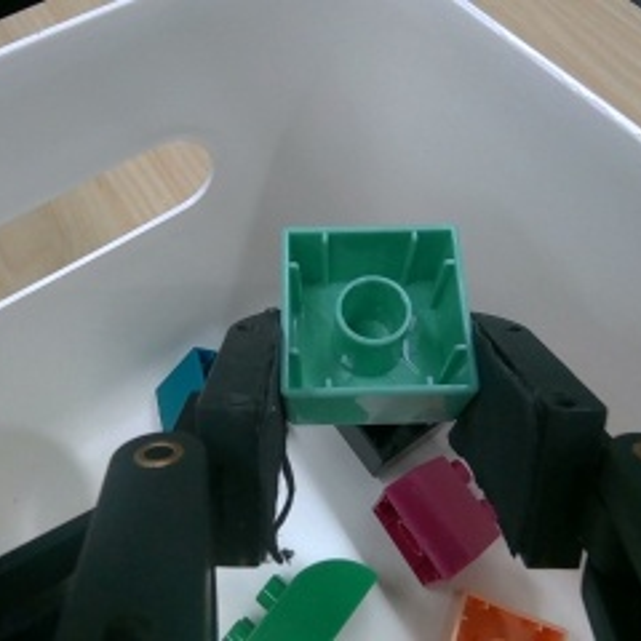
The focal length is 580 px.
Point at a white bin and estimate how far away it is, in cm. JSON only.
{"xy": [375, 113], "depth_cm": 15.2}
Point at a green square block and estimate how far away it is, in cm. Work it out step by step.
Position in the image: (375, 367)
Opposite edges: (379, 228), (379, 423)
Size in pixels = 423 - 228 = 195 px
Physical size ~ 3.2 cm
Distance = focal length * physical size / size in pixels = 580 * 3.2 / 195 = 9.5 cm
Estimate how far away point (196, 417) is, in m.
0.071
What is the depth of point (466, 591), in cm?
18.2
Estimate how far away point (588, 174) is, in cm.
11.1
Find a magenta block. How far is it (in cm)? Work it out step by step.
Position in the image: (439, 522)
Opposite edges: (409, 472), (468, 561)
Size in pixels = sqrt((468 - 409)**2 + (561 - 472)**2) = 107 px
Physical size ~ 3.1 cm
Distance = focal length * physical size / size in pixels = 580 * 3.1 / 107 = 16.8 cm
